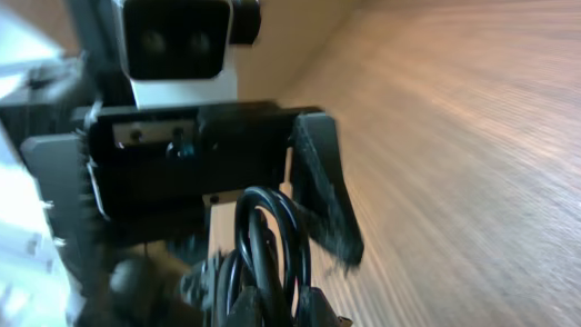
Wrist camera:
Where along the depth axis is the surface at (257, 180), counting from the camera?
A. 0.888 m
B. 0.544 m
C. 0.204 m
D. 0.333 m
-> C.
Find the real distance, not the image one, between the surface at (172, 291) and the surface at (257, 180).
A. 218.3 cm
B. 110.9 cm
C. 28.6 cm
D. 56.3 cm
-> C.
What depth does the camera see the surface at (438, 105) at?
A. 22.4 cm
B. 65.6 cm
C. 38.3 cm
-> C.
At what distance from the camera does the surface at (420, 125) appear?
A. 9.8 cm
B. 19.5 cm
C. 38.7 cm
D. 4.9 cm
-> C.
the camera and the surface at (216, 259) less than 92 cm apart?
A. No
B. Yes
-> B.
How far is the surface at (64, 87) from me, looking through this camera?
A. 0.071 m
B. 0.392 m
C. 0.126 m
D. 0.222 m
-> D.
